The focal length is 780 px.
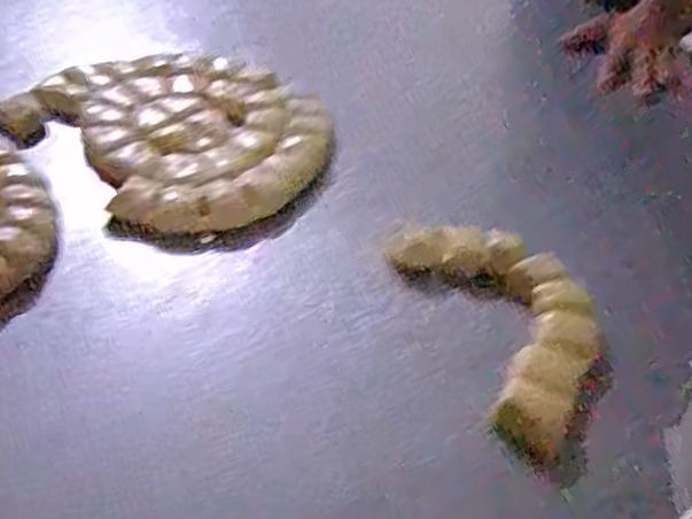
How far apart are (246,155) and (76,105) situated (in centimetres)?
18.9

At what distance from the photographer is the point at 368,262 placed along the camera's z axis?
67.4 cm

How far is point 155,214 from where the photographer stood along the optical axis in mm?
664

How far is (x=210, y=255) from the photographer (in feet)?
2.14

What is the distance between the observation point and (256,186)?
28.02 inches

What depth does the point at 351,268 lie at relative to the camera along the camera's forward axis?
2.182ft

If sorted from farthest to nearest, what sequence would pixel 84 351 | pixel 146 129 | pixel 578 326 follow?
pixel 146 129 → pixel 578 326 → pixel 84 351

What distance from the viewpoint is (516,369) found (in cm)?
58.2

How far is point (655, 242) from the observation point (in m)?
0.74

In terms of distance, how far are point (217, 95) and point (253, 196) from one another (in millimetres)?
172

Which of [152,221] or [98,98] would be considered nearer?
[152,221]

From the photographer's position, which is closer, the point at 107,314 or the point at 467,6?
the point at 107,314

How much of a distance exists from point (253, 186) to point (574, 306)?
0.972ft

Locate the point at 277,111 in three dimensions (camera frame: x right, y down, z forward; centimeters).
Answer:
(-7.2, -15.4, 81.4)

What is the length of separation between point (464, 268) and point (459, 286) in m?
0.02

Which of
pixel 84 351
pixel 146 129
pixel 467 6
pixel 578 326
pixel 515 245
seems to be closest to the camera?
pixel 84 351

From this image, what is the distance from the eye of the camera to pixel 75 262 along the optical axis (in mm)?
620

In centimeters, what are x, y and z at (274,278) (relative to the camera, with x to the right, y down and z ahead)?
(-5.8, 1.5, 63.5)

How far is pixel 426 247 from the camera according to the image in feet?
2.23

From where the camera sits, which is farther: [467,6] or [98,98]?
[467,6]

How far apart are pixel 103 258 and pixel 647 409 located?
0.43 metres

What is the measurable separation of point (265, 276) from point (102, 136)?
0.775ft

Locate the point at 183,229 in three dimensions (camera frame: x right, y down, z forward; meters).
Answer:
(-0.141, -0.026, 0.671)
